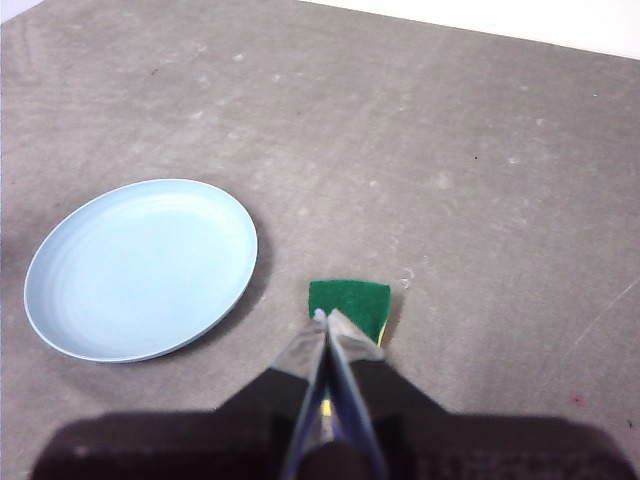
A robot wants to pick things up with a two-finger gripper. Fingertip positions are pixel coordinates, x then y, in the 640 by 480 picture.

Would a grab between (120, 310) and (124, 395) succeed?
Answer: Yes

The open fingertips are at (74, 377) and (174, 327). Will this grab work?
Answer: No

